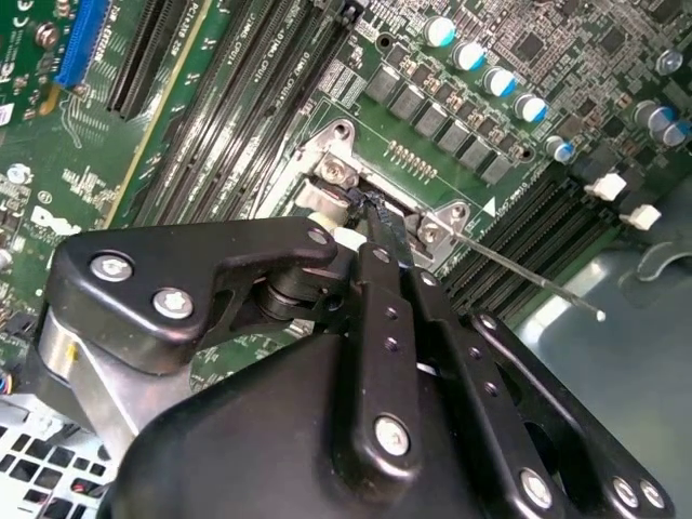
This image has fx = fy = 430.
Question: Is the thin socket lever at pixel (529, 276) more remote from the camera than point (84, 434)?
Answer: no

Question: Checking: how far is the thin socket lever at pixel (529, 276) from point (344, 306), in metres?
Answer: 0.058m

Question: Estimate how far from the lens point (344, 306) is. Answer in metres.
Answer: 0.113m

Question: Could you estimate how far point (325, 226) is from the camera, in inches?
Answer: 6.3in

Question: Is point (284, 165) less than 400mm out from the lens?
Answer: yes

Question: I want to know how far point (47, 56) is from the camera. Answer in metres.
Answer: 0.125m

